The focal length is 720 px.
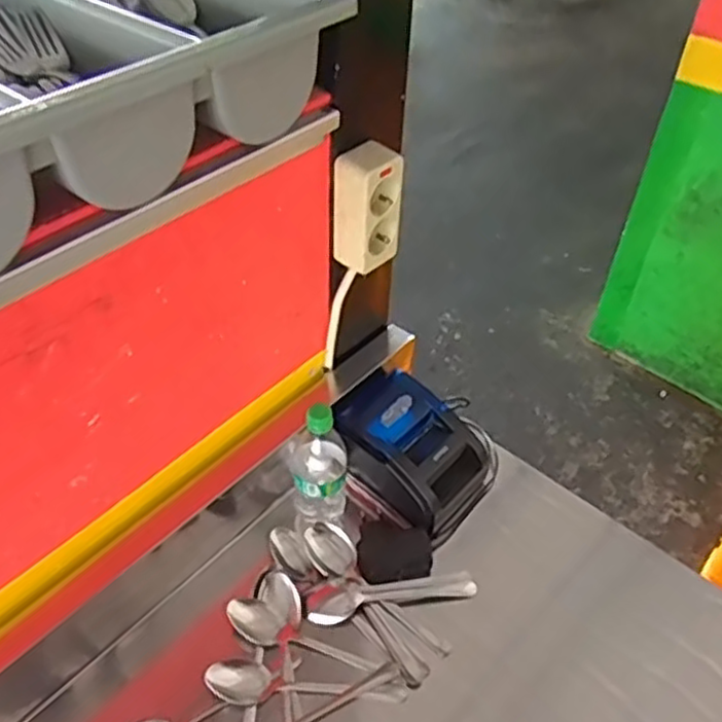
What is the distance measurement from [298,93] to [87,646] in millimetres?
570

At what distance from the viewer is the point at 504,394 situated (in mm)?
2112

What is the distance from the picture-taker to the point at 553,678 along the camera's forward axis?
0.776 meters

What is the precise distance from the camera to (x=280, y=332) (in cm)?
74.4

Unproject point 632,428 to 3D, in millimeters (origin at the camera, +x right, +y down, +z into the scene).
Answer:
(775, 193, 2063)

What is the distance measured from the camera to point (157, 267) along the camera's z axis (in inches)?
22.08

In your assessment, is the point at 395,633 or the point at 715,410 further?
the point at 715,410

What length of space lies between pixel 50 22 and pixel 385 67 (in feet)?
0.905

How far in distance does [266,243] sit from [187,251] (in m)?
0.104

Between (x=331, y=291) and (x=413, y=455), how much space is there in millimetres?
203

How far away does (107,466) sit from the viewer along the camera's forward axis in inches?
24.76

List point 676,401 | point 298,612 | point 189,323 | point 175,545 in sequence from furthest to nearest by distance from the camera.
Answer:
1. point 676,401
2. point 175,545
3. point 298,612
4. point 189,323

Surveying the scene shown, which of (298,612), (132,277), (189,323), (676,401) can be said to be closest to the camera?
(132,277)

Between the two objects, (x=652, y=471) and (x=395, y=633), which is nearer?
(x=395, y=633)

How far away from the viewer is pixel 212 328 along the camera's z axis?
0.654 m

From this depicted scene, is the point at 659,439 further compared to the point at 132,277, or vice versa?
the point at 659,439

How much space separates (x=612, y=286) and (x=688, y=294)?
226 mm

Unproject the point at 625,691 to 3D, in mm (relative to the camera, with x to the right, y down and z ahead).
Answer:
(284, 355, 775)

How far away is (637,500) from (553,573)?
1184 millimetres

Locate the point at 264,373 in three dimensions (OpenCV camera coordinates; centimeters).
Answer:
(-10.1, 1.3, 75.5)

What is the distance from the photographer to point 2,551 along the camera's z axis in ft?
1.914

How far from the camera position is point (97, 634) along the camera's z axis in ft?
2.413

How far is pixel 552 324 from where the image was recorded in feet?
7.700
